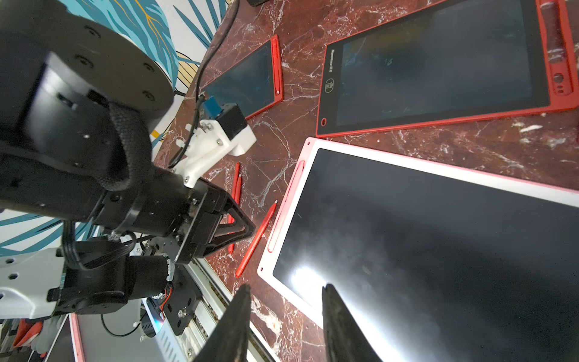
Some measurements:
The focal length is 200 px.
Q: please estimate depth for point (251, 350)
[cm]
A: 25.7
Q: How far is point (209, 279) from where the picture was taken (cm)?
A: 32.8
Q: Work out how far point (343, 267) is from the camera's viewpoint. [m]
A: 0.218
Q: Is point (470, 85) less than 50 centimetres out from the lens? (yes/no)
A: Yes
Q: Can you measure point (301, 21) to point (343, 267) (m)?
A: 0.377
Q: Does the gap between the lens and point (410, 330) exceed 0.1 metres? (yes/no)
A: Yes
